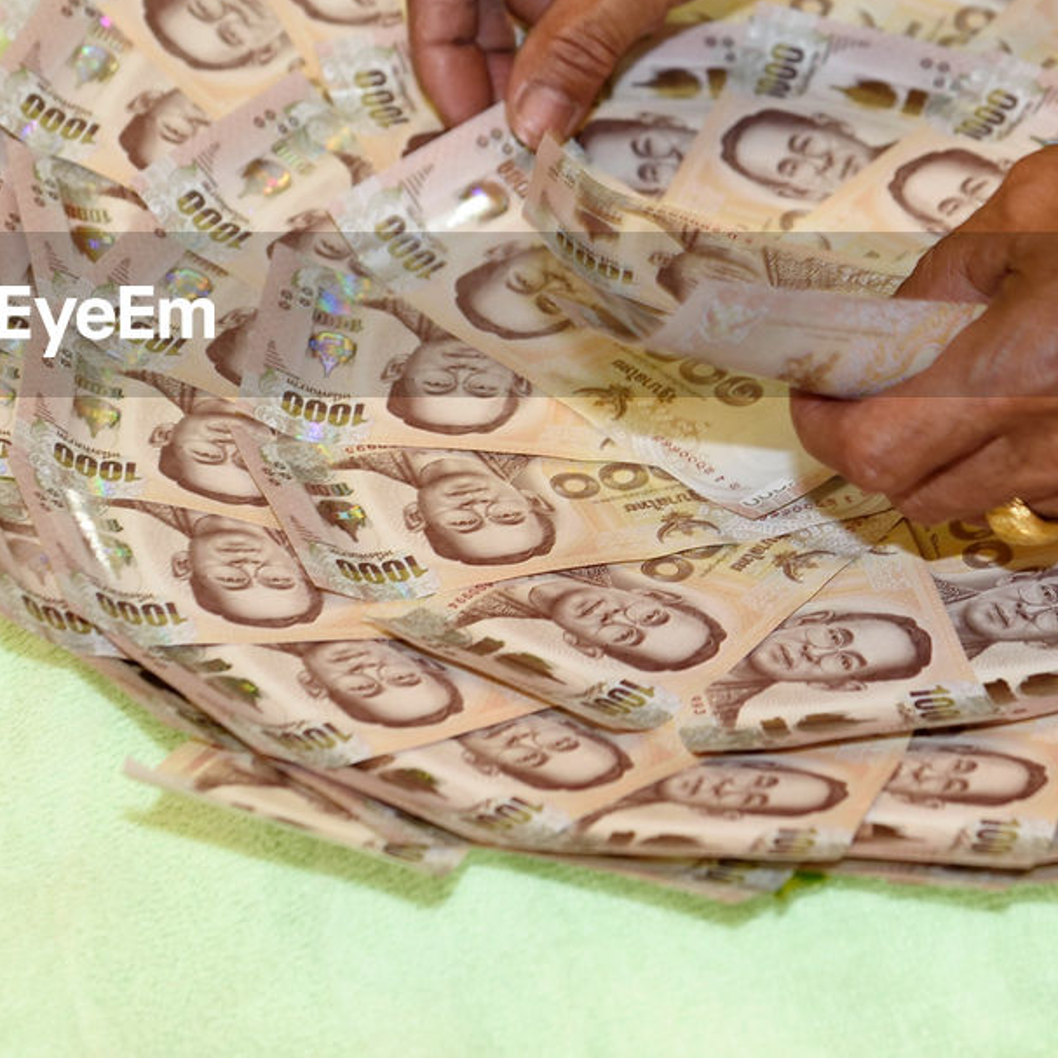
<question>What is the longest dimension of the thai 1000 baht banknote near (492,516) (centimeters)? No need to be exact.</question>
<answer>15 centimetres.</answer>
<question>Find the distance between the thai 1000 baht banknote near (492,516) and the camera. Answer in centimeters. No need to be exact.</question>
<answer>86 centimetres.</answer>
